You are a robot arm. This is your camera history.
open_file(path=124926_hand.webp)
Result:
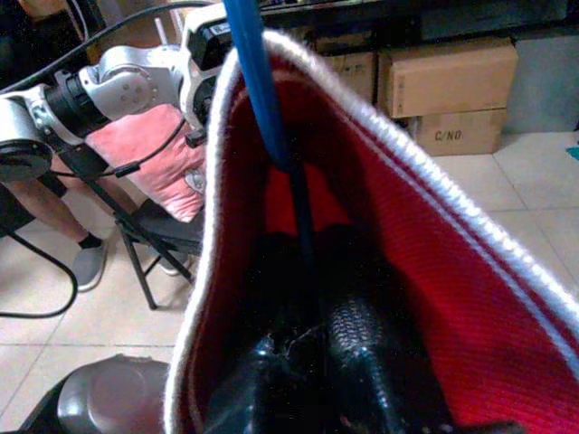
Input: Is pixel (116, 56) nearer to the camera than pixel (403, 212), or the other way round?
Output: pixel (403, 212)
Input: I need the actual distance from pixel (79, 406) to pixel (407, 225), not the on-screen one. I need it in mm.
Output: 363
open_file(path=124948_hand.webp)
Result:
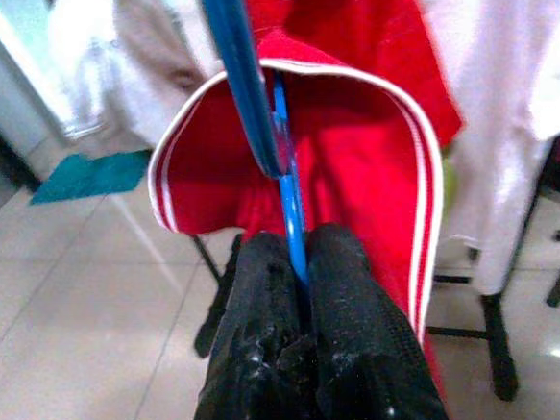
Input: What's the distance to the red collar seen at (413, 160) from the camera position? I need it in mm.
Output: 114
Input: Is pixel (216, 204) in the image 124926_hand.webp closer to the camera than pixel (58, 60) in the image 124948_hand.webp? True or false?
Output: true
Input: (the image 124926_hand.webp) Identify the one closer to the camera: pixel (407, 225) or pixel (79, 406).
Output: pixel (407, 225)
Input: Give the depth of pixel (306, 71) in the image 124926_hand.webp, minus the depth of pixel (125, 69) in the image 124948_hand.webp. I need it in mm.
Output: -424
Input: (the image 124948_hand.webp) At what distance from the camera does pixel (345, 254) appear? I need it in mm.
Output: 75
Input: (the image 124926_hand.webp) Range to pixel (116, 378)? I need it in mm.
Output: 349
